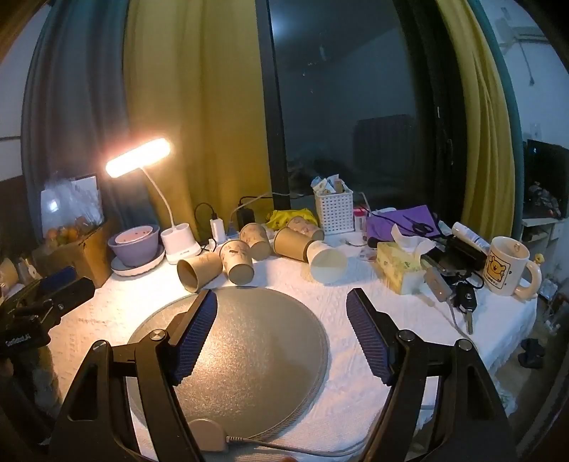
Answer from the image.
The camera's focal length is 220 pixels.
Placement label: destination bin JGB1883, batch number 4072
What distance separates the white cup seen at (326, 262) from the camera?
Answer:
393 millimeters.
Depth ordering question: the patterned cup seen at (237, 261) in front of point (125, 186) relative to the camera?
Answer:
Yes.
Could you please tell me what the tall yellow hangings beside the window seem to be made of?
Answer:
They seem to be made of fabric.
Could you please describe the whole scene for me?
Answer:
A table with a pale covering stands in front of a dark window framed by blue and yellow curtains. A glowing lamp, several cups, some of them on their sides, a tissue box and other household items are spread around a round grey surface. Black gripper jaws reach in from the bottom of the view.
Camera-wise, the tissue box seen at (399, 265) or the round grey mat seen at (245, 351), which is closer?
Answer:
The round grey mat.
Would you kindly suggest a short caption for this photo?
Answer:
Cluttered table by a dark window
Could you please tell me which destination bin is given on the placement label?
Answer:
The destination bin is JGB1883.
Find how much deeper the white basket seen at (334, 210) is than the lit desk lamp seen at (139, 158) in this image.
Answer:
208 millimeters.
